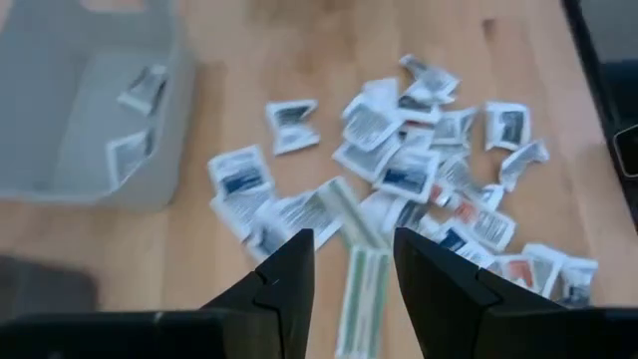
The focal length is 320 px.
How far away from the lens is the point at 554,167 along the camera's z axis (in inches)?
11.47

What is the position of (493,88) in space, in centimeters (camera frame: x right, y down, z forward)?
(17.1, -9.4, 31.8)

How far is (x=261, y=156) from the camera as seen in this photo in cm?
30.5

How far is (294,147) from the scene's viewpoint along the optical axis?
0.989 feet

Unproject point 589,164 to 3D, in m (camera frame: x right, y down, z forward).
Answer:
(0.244, -0.017, 0.291)

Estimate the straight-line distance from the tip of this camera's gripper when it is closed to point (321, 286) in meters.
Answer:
0.173

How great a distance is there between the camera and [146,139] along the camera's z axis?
0.309 m

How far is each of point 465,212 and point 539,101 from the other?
142 mm

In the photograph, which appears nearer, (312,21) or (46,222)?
(46,222)

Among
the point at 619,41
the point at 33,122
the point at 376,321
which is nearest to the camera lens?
the point at 376,321

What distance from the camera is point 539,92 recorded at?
315 mm

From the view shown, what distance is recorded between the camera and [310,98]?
322 mm

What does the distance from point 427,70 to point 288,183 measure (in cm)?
18.0

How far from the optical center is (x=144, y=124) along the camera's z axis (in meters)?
0.314

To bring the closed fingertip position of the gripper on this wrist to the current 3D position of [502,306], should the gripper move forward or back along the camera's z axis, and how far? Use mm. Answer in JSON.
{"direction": "back", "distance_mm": 52}

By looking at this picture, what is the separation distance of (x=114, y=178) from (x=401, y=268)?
0.297 metres

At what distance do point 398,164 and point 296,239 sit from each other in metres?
0.208

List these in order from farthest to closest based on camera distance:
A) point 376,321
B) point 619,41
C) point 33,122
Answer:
1. point 619,41
2. point 33,122
3. point 376,321

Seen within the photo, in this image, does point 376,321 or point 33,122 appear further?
point 33,122

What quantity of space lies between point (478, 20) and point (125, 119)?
0.381 metres

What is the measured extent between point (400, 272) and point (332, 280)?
17.8 centimetres

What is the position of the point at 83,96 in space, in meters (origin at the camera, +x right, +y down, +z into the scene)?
(-0.245, -0.089, 0.328)

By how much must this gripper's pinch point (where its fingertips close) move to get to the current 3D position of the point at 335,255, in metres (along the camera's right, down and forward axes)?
(0.002, 0.043, 0.165)

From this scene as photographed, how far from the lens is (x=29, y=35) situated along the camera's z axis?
0.928ft

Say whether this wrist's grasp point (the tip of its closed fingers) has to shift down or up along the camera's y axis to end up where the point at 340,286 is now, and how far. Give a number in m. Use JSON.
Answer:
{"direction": "down", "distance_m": 0.067}

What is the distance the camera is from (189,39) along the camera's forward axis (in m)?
0.349

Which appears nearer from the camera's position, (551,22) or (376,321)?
(376,321)
